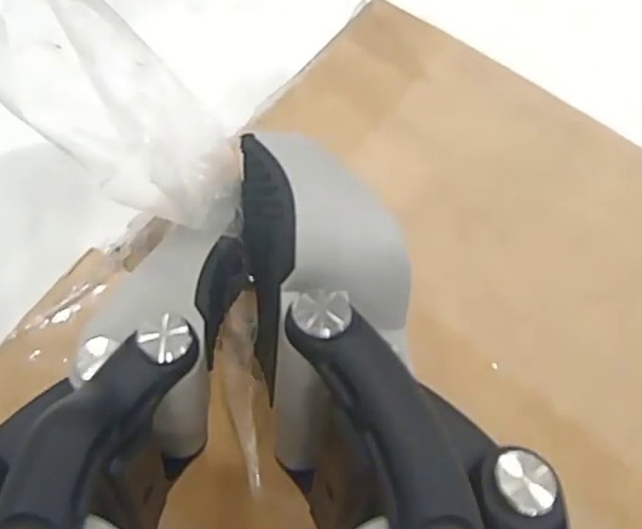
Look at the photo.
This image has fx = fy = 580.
Q1. How far off is pixel (568, 90) from whoever took this picture, in centimetres?
A1. Estimated at 36.9 centimeters.

Q2. How far off is pixel (80, 124) from whoever took this picture, in centimetres?
A2. Estimated at 10.5 centimeters.

Q3. How far off is pixel (245, 153) from whoever took this picture, in centimetres?
A3. Estimated at 11.3 centimeters.

Q4. How far off is pixel (452, 501) from whoever took this picture, in centimetres?
A4. Estimated at 6.7 centimeters.

Q5. How far off is pixel (41, 425) from whoever took this picture, in centimetres?
A5. Estimated at 7.2 centimeters.

Q6. How far off is pixel (200, 188) from whoever took this picture, in centimetres?
A6. Estimated at 11.2 centimeters.

